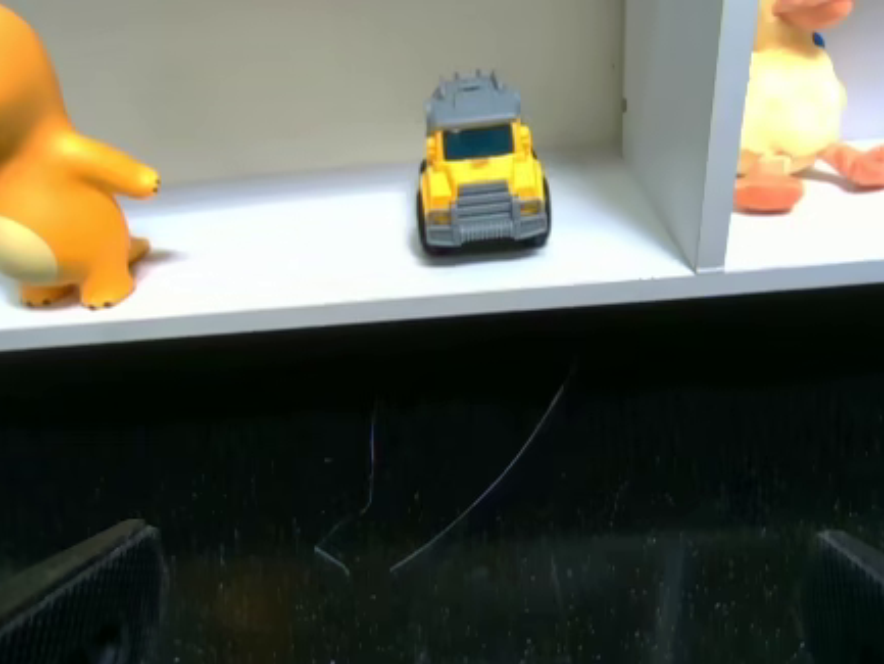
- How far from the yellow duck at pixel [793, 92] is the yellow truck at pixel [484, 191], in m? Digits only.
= 0.175
